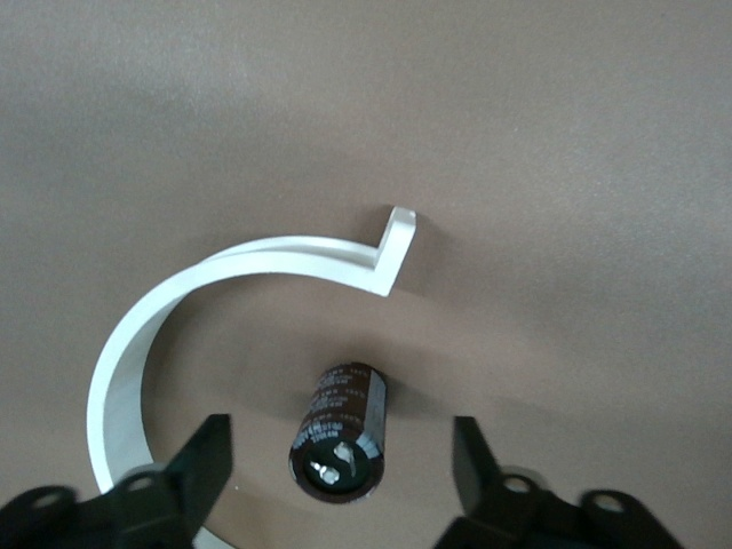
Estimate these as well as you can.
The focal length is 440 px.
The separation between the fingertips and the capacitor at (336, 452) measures 3.2 centimetres.
